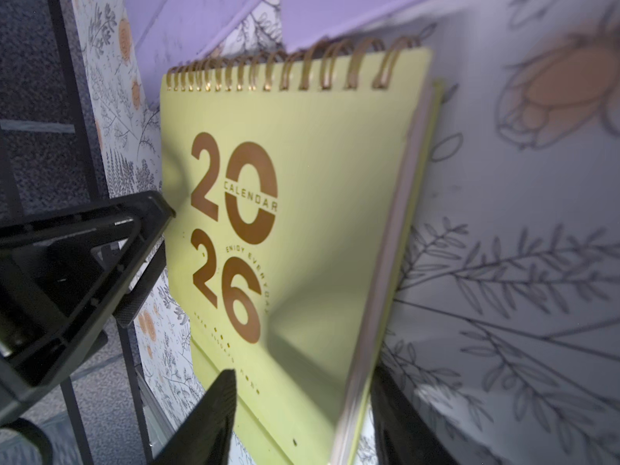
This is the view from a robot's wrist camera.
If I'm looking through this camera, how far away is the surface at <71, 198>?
Depth: 37 cm.

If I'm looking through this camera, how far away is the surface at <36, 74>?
Depth: 33 cm.

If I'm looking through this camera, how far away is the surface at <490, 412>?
Depth: 7 cm.

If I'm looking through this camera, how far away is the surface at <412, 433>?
Depth: 7 cm.

